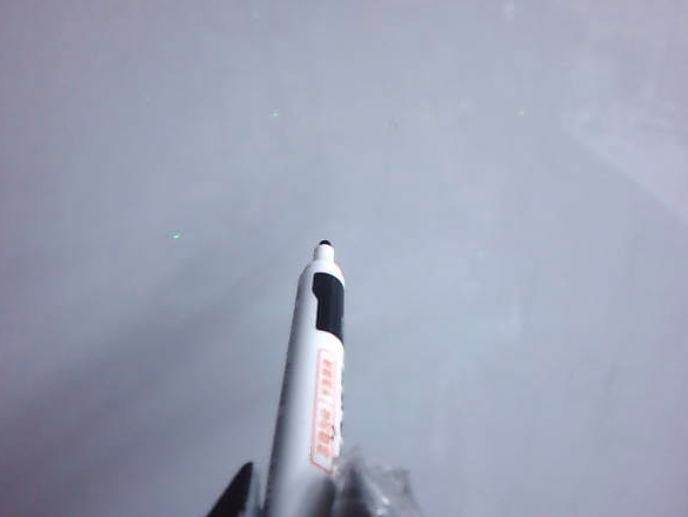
Say how far the point at [209, 432] is from the whiteboard near [496, 220]. Spell it out.
twenty-eight centimetres
Does the camera see the marker pen near [318, 373] at a greater distance than the point at [302, 217]?
no
please estimate depth for the whiteboard near [496, 220]
Spell it out.
thirty-one centimetres
How much larger is the depth of the point at [209, 432] than that of the point at [231, 87]? Spell it out.
eleven centimetres
What's the depth of the point at [267, 97] in this frame? Spell it out.
thirty-one centimetres
